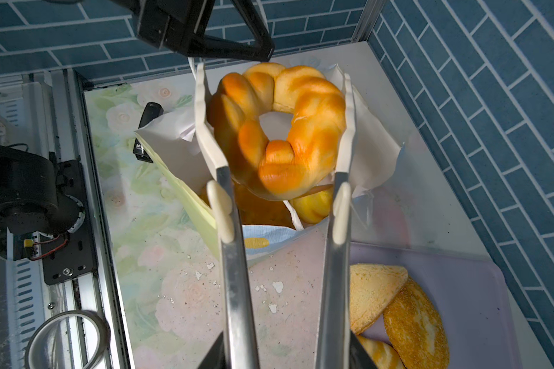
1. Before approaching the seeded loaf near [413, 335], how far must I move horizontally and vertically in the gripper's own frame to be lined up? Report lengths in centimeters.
21.6 cm to the right / 26.1 cm down.
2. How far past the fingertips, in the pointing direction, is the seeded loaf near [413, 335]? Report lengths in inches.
7.5 in.
